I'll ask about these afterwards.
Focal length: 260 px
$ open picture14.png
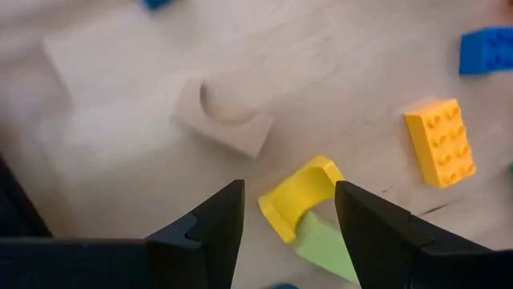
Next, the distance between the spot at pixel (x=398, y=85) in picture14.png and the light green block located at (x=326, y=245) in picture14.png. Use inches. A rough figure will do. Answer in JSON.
{"estimate_in": 5}
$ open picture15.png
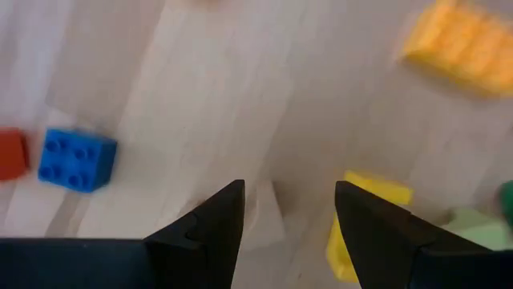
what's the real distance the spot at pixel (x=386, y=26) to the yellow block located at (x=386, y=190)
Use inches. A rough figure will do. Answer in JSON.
{"estimate_in": 4}
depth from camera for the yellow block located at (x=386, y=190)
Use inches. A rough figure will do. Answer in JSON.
{"estimate_in": 6}
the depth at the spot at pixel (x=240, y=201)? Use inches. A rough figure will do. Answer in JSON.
{"estimate_in": 4}
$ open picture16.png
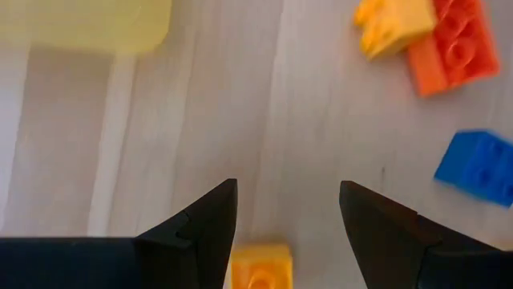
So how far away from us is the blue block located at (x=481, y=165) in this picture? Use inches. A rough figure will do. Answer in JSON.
{"estimate_in": 5}
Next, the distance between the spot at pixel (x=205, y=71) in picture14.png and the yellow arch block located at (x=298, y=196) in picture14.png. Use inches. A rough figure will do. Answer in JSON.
{"estimate_in": 5}
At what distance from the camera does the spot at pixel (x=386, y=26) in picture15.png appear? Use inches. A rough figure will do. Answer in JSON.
{"estimate_in": 6}
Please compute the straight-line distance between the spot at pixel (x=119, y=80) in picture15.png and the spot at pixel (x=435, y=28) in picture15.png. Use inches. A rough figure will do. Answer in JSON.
{"estimate_in": 7}
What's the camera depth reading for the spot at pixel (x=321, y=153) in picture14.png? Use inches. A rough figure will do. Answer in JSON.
{"estimate_in": 8}
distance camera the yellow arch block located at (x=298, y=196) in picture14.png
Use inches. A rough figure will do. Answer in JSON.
{"estimate_in": 8}
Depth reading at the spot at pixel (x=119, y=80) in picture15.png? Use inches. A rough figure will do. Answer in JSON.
{"estimate_in": 6}
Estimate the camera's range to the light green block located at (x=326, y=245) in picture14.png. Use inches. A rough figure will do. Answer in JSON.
{"estimate_in": 7}
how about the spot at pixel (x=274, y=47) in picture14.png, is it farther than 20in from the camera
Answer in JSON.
{"estimate": false}
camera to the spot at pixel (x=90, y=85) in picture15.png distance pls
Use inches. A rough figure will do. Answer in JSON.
{"estimate_in": 6}
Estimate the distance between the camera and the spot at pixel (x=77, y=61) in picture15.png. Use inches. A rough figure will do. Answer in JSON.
{"estimate_in": 6}
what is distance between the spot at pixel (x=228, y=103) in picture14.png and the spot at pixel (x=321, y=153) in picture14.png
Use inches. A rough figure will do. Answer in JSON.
{"estimate_in": 3}
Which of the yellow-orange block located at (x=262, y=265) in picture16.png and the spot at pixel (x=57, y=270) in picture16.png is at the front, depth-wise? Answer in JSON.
{"estimate": "spot at pixel (x=57, y=270) in picture16.png"}
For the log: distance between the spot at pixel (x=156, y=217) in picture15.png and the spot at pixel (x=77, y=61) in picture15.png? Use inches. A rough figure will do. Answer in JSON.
{"estimate_in": 4}
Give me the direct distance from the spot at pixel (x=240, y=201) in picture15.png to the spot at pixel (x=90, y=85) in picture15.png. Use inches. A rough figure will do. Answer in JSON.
{"estimate_in": 5}
